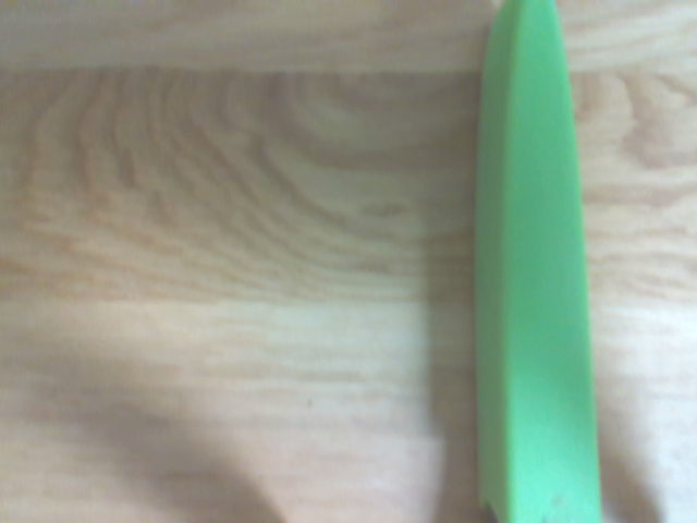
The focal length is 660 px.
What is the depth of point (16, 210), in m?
0.144
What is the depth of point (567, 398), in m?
0.124
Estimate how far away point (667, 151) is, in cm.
14.5
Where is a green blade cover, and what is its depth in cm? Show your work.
Location: (538, 440)
Edges: (475, 264), (584, 260)
Apparent span = √((584 − 475)² + (264 − 260)²) = 109 px
Physical span ≈ 2.2 cm
Depth = focal length × physical span / apparent span = 660 × 2.2 / 109 = 13.3 cm
